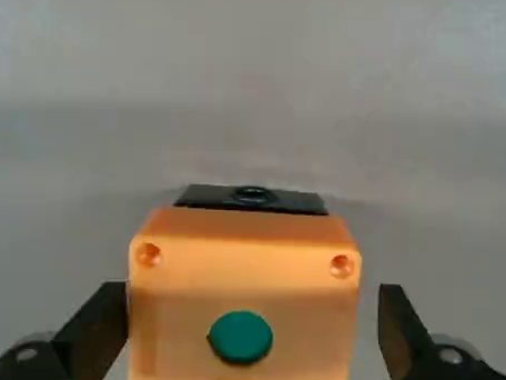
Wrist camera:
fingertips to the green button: left by 3 mm, down by 5 mm, back by 21 mm
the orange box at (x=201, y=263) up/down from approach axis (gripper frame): up by 18 mm
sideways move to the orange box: left by 15 mm
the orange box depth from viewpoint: 134 mm
